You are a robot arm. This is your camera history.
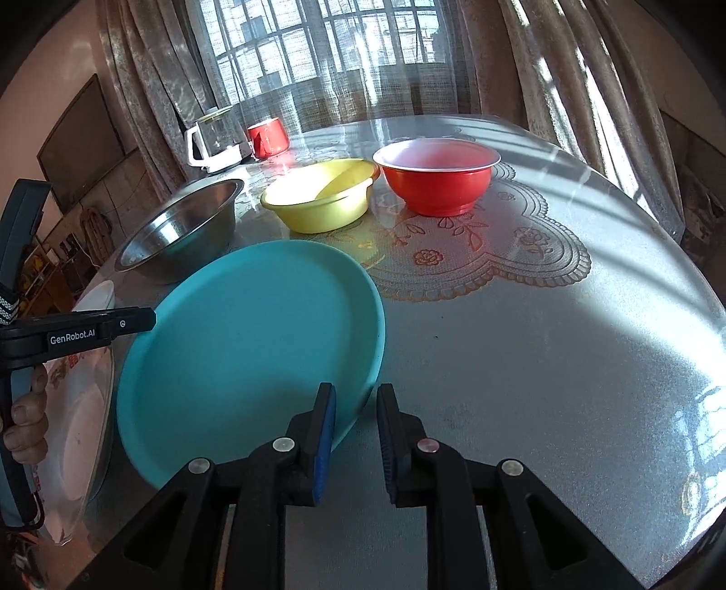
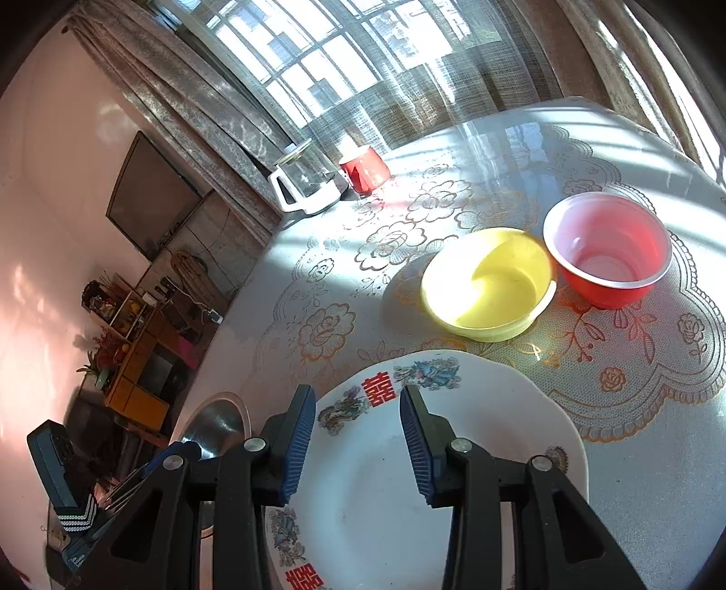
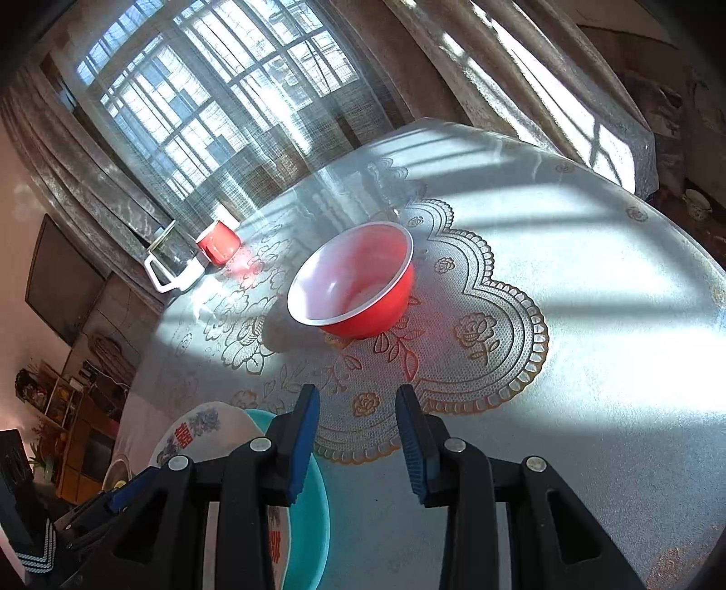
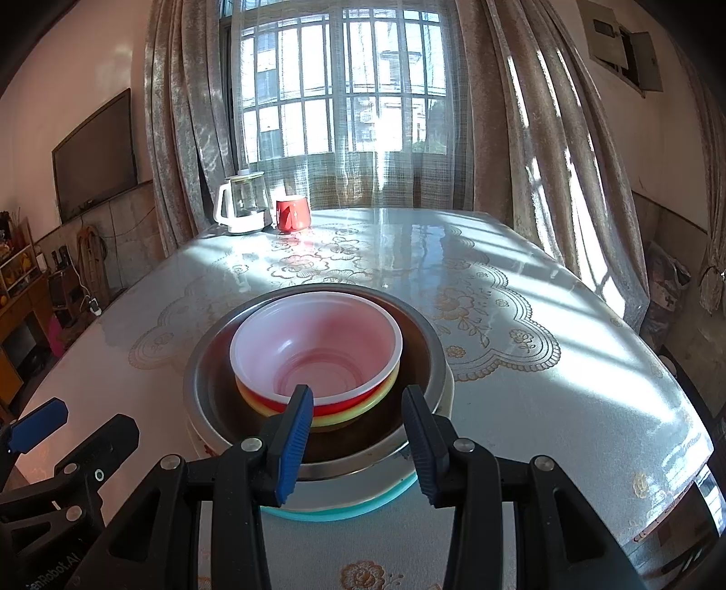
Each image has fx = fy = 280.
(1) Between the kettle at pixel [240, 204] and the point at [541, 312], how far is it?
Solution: ~0.747m
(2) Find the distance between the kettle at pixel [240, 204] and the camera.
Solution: ~0.682m
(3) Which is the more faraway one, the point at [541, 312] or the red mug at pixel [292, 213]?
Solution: the red mug at pixel [292, 213]
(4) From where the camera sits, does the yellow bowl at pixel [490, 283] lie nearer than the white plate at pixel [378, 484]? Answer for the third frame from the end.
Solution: no
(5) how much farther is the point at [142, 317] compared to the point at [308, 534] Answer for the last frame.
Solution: ~0.236m
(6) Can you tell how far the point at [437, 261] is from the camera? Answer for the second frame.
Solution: ~0.244m
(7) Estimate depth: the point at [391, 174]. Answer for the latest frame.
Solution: ~1.051m
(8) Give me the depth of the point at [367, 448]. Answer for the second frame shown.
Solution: ~0.184m
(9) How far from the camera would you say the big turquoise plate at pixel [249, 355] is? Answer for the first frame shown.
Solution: ~0.161m
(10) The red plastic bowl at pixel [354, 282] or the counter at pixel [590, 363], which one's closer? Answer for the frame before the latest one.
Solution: the counter
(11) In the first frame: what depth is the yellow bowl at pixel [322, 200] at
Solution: ~0.203m
